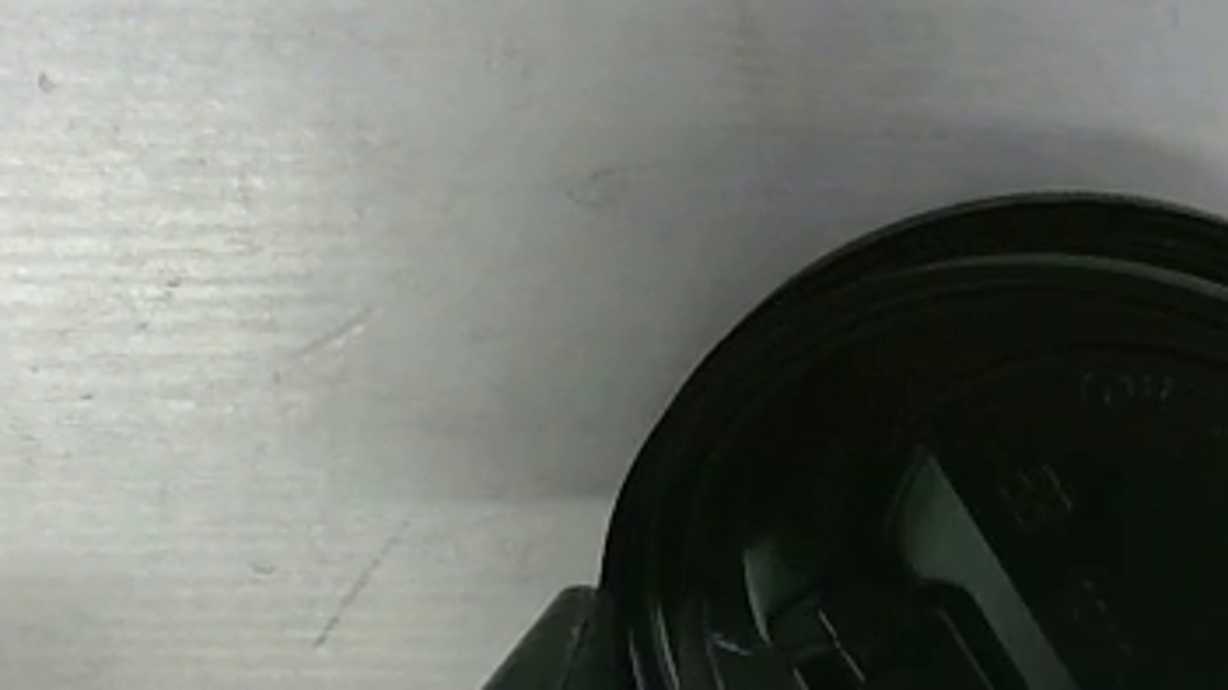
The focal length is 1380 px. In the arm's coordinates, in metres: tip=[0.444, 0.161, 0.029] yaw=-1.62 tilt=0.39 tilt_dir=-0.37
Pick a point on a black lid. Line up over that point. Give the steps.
Black lid: pixel (1100, 506)
Going straight down, the gripper lands at: (629, 562)
Gap right in the picture ≈ 0.052 m
Gap up in the picture ≈ 0.010 m
Picture right, in the arm's axes = (cos(yaw), sin(yaw)) = (cos(-1.62), sin(-1.62)) = (-0.049, -0.999)
Picture up, in the arm's axes = (-sin(yaw), cos(yaw)) = (0.999, -0.049)
Move = gap right × picture right + gap up × picture up = 0.052 × (-0.049, -0.999) + 0.010 × (0.999, -0.049) = (0.007, -0.052) m
Goal = tip + move = (0.444, 0.161) + (0.007, -0.052) = (0.451, 0.109) m
Distance to move = √(0.007² + (-0.052)²) = 0.052 m
Lined up to begin with (within 0.02 m)? 0.052 ≥ 0.02, so no
